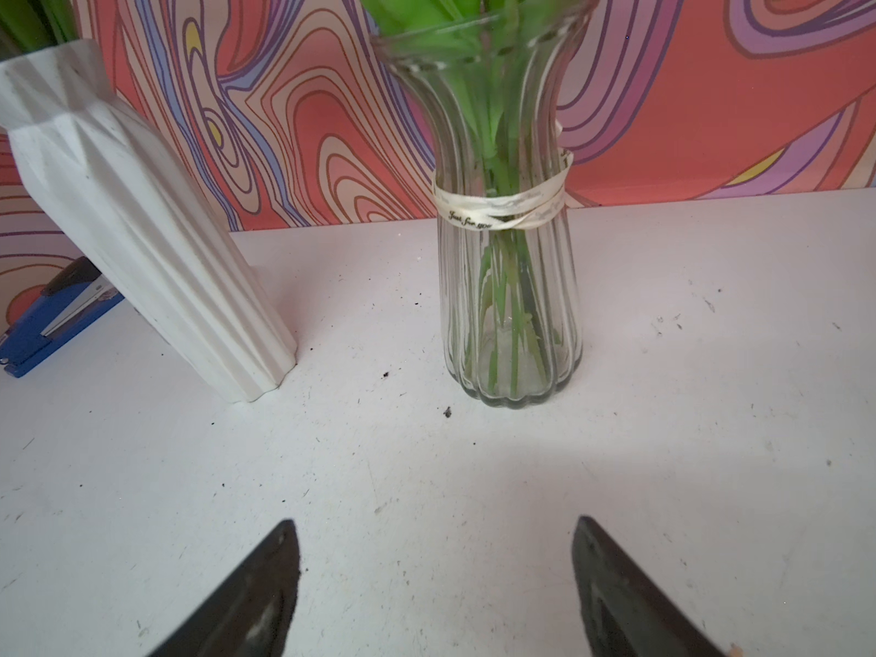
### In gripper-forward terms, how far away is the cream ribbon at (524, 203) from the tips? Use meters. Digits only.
0.125

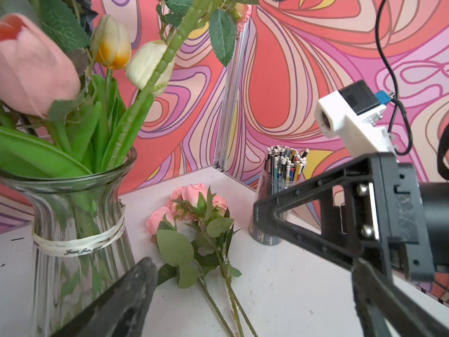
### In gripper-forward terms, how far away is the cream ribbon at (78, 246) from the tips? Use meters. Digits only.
0.063

